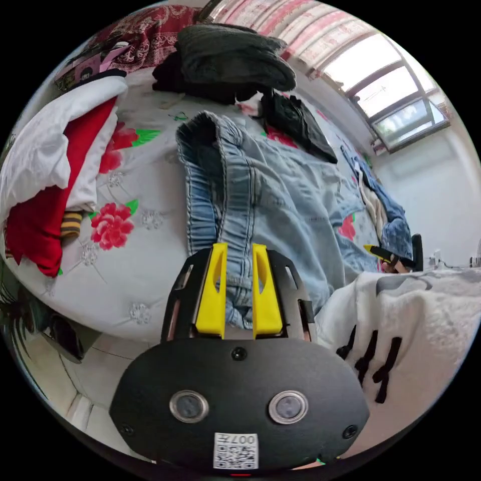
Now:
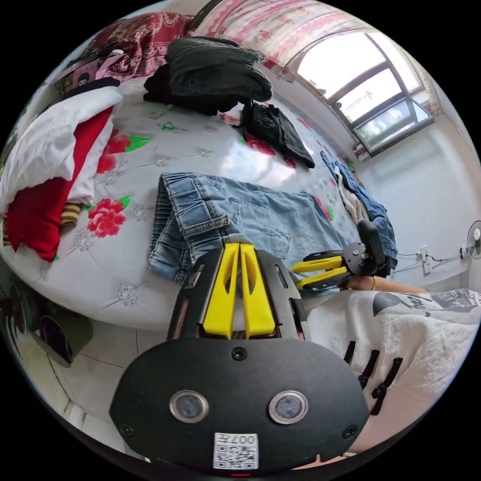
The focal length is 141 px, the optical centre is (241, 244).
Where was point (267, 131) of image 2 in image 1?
[290, 124]
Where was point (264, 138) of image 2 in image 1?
[286, 131]
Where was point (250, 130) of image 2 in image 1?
[272, 122]
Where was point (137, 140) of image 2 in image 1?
[146, 132]
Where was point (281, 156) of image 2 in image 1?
[304, 151]
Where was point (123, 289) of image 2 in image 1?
[135, 308]
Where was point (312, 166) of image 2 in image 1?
[335, 162]
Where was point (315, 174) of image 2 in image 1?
[337, 170]
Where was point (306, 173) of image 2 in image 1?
[329, 170]
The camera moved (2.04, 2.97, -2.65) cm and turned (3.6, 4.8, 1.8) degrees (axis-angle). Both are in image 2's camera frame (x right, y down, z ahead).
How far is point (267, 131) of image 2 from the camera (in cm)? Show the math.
Same point in image 1: (290, 124)
Lens distortion: too large to triangulate
Depth ≈ 38.0 cm
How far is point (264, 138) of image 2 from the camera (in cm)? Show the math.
Same point in image 1: (286, 131)
Lens distortion: too large to triangulate
Depth ≈ 40.8 cm
